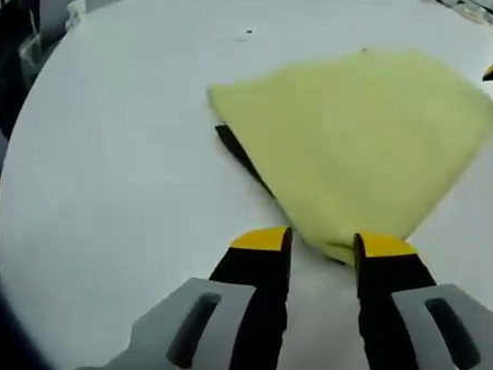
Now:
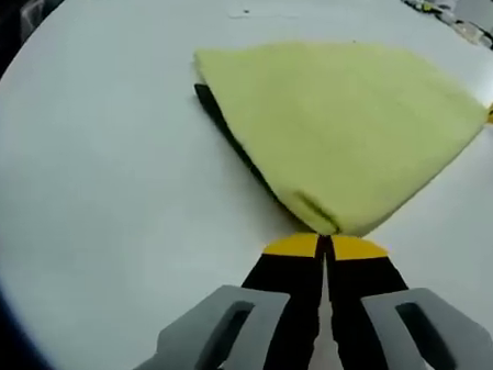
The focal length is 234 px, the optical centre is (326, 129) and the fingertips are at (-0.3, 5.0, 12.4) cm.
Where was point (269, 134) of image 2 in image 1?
[293, 171]
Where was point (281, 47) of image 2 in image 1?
[290, 71]
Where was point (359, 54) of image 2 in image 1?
[366, 64]
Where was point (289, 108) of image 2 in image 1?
[307, 140]
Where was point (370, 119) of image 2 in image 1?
[384, 137]
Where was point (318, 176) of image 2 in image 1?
[342, 206]
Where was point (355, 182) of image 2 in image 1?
[375, 206]
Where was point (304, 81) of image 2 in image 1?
[317, 108]
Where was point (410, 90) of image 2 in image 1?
[420, 96]
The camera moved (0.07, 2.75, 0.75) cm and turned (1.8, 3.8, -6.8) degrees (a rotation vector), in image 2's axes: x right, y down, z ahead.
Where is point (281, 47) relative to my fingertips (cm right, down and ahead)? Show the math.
In image 1: (290, 71)
Lens distortion: too large to triangulate
Depth ≈ 25.4 cm
Right of the camera ≈ -5.1 cm
Down from the camera ≈ -9.3 cm
From the fingertips = (right, down, depth) − fingertips = (-5.1, -9.3, 25.4) − (-0.3, 5.0, 12.4) = (-4.8, -14.3, 13.0) cm
Would closing now pinch that exact spot? no
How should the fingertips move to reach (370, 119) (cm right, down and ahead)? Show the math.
In image 1: (384, 137)
Lens distortion: small
Without the rotation = (384, 137) rotated by (-1.8, -3.8, 6.8) degrees = (366, 150)
Disparity in y = 150 − 119 = 31 px
Pixels from centre = 150 − 129 = 21 px
Depth = (focal length × move down − pixels from centre × move ahead) ÷ disparity = (234 × 2.75 − 21 × 0.75) ÷ 31 = (643.5 − 15.75) ÷ 31 = 627.75 ÷ 31 = 20.2 cm
Right of the camera = (x − centre x) × depth ÷ focal length = (370 − 326) × 20.2 ÷ 234 = 3.8 cm
Down from the camera = (y − centre y) × depth ÷ focal length = (119 − 129) × 20.2 ÷ 234 = -0.9 cm
From the fingertips = (right, down, depth) − fingertips = (3.8, -0.9, 20.2) − (-0.3, 5.0, 12.4) = (4.1, -5.9, 7.8) cm
Would closing now pinch that exact spot? no
